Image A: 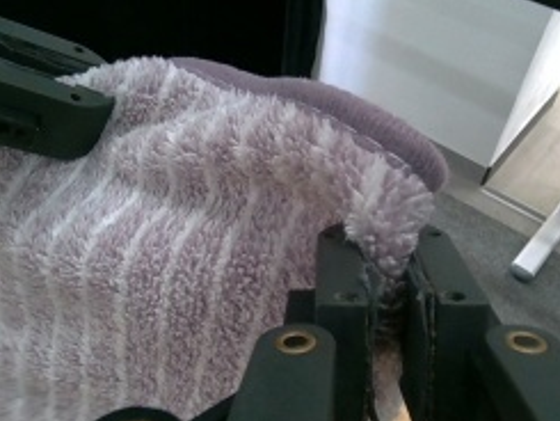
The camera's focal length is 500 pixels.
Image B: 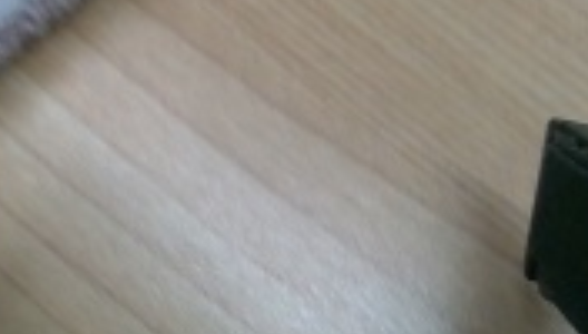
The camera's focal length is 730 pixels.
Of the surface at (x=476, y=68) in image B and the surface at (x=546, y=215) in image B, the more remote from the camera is the surface at (x=476, y=68) in image B.
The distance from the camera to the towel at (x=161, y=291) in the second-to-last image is 14.2 centimeters.
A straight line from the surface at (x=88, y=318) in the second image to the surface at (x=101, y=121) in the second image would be 3.1 centimeters long.
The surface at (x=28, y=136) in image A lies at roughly 14.9 centimeters from the camera.
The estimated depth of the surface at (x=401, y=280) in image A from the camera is 9.1 centimeters.
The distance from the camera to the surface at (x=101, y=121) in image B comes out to 11.3 centimeters.
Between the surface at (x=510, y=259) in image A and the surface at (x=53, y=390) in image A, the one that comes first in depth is the surface at (x=53, y=390) in image A.
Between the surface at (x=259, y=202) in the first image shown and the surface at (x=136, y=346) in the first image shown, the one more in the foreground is the surface at (x=259, y=202) in the first image shown.
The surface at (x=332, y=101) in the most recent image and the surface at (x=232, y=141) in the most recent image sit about 1.8 centimeters from each other.
